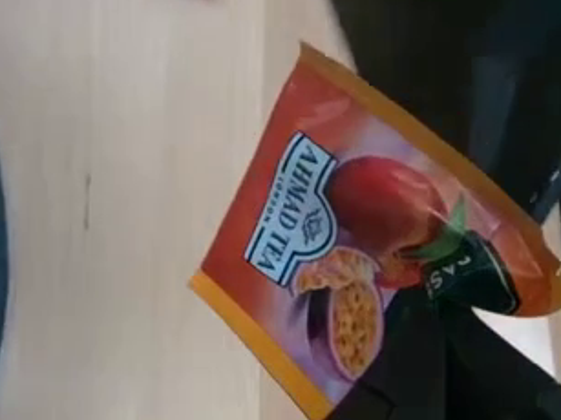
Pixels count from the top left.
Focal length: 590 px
Q: Tell me the distance from the viewpoint to pixel (426, 223).
(A) 10.9 centimeters (B) 5.1 centimeters (C) 23.1 centimeters
A: A
Q: Am I right that pixel (123, 130) is closer to the camera than pixel (507, 231), or not?
(A) No (B) Yes
A: A
Q: What's the z-distance of pixel (132, 148) from the camera?
(A) 25.1 centimeters (B) 52.4 centimeters (C) 109.2 centimeters
A: A
Q: Pixel (26, 276) — depth?
(A) 14.8 centimeters (B) 47.0 centimeters (C) 21.8 centimeters (D) 32.0 centimeters
A: C
Q: Next, the distance between pixel (123, 130) and pixel (507, 231).
(A) 18.4 centimeters (B) 32.7 centimeters
A: A
Q: Depth to pixel (63, 249), please.
(A) 46.4 centimeters (B) 66.3 centimeters (C) 32.4 centimeters (D) 22.7 centimeters
A: D
